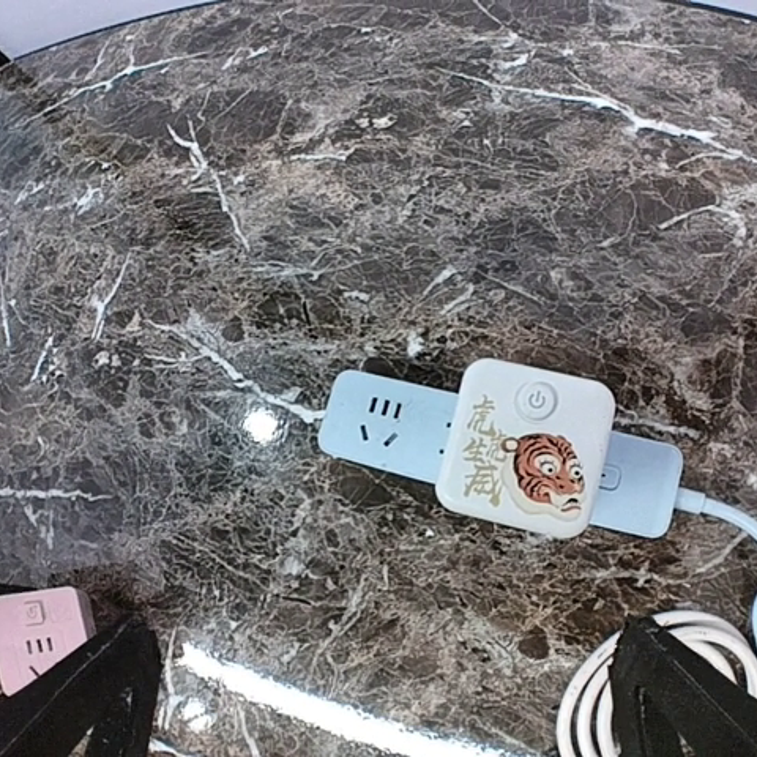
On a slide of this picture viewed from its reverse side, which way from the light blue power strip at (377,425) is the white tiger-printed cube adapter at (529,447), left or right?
left
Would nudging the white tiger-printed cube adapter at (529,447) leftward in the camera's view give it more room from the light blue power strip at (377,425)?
no
